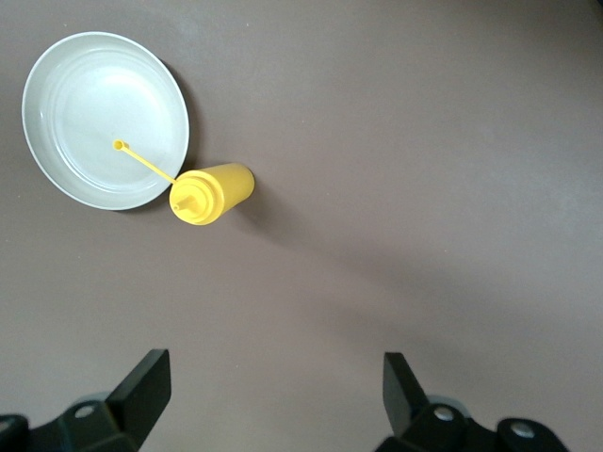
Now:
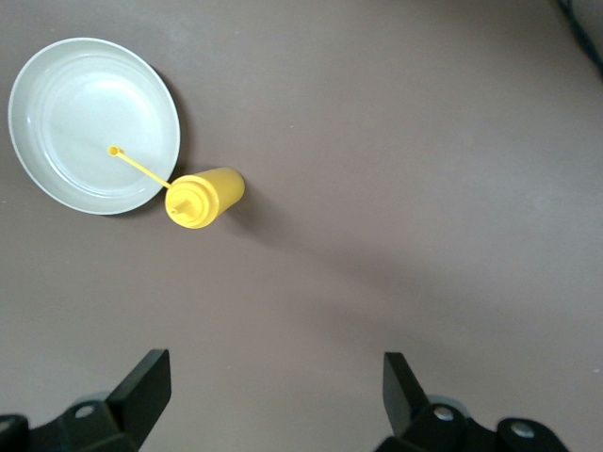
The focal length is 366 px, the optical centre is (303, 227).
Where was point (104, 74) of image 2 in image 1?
[114, 69]
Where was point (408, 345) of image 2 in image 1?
[420, 347]
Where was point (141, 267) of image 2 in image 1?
[150, 264]
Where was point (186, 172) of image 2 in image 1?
[193, 168]
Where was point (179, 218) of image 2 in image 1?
[183, 215]
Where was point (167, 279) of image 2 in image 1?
[175, 275]
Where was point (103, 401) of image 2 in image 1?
on the gripper
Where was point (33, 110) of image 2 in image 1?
[46, 105]
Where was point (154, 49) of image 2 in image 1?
[164, 43]
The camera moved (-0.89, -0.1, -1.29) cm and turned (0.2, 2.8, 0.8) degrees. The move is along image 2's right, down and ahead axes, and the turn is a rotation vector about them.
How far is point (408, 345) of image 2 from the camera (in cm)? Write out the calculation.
Same point in image 1: (420, 347)
Lens distortion: small
With the camera's turn undone = (420, 347) rotated by (-0.2, -2.8, -0.8) degrees = (402, 345)
Disparity in x = 402 - 408 = -6 px, too small to triangulate
Estimated depth ~ 49.9 cm
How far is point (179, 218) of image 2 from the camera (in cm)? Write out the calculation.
Same point in image 1: (183, 215)
Lens distortion: small
With the camera's turn undone = (183, 215) rotated by (-0.2, -2.8, -0.8) degrees = (163, 218)
Disparity in x = 163 - 179 = -16 px
Pixels from centre = 163 - 303 = -140 px
Depth = (focal length * move right - pixels from centre * move ahead) / disparity = (366 * (-0.89) - (-140) * (-1.29)) / (-16) = (-325.74 - 180.6) / (-16) = -506.34 / (-16) = 31.6 cm
